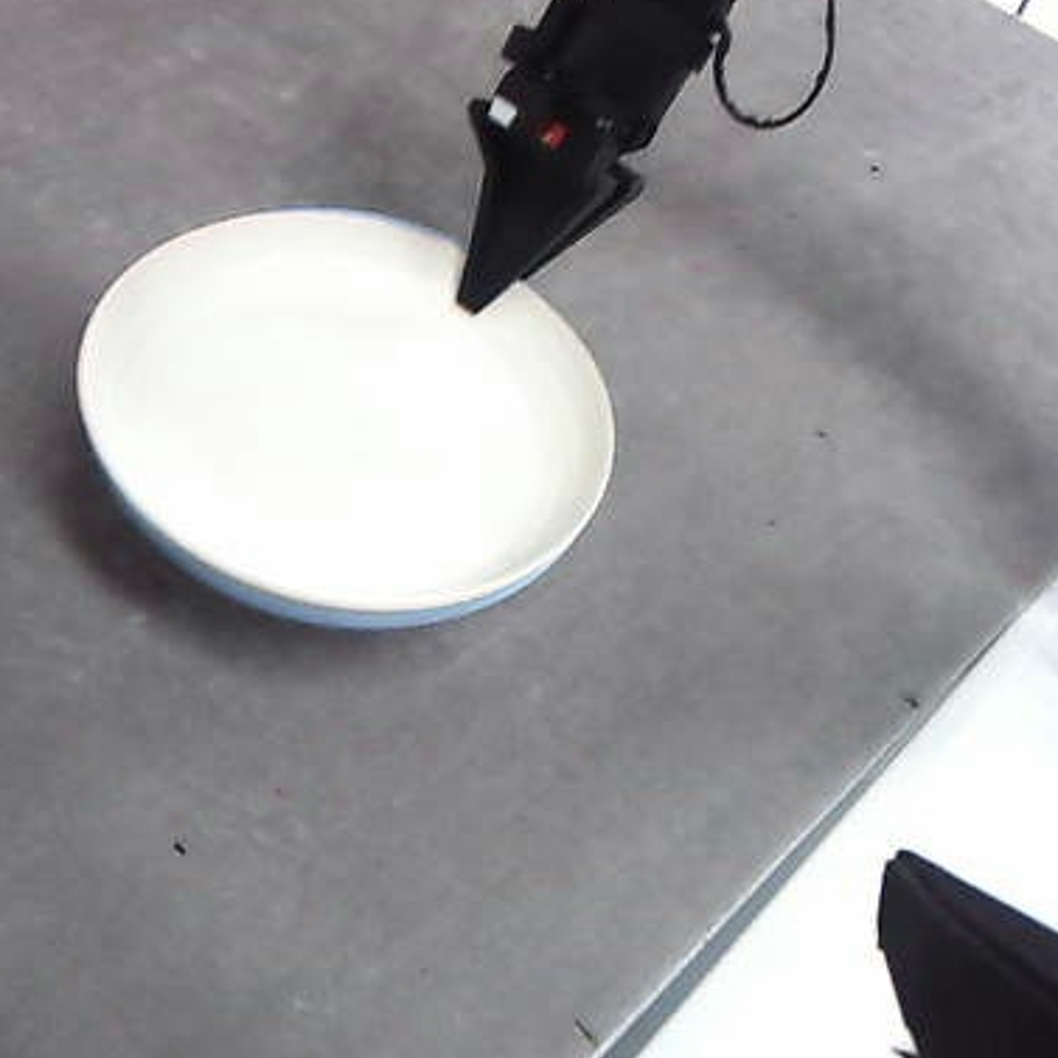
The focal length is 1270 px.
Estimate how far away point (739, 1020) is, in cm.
45.6
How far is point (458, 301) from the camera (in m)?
0.57
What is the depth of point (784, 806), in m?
0.51
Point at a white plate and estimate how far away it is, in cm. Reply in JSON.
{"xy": [366, 453], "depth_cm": 53.0}
